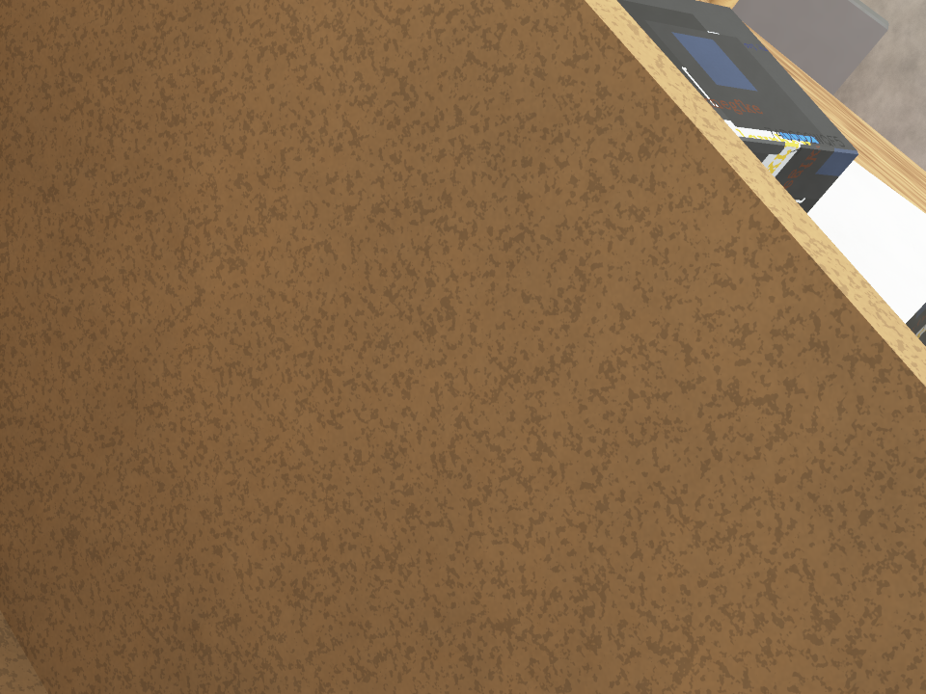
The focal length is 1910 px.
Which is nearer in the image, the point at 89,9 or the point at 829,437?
the point at 829,437

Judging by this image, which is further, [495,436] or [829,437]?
[495,436]

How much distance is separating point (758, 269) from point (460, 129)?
54 millimetres

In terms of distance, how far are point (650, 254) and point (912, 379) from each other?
0.136ft

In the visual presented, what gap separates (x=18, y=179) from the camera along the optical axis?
0.344 metres

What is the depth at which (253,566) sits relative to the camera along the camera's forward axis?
31.0 centimetres

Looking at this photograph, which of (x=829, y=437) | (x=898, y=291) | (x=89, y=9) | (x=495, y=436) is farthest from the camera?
(x=898, y=291)

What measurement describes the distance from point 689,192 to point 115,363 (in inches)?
4.76

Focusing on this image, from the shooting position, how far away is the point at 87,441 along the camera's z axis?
0.336 metres

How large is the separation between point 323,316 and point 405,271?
0.061ft

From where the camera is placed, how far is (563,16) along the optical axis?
264 mm

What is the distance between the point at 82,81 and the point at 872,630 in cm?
17.0

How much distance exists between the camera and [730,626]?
252mm

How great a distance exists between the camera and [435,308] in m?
0.282

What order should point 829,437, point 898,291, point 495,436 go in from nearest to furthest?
point 829,437 < point 495,436 < point 898,291

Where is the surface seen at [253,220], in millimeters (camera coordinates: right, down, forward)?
(-34, -20, 306)

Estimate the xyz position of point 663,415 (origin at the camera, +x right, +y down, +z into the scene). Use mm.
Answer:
(27, 9, 257)

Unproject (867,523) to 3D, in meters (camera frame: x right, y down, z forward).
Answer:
(0.051, 0.022, 0.238)

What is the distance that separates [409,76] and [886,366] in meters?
0.088

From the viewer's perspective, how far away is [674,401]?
0.840ft

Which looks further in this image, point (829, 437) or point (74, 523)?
point (74, 523)

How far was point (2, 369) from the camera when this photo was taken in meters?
0.350

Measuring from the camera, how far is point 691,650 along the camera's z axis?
0.256 metres
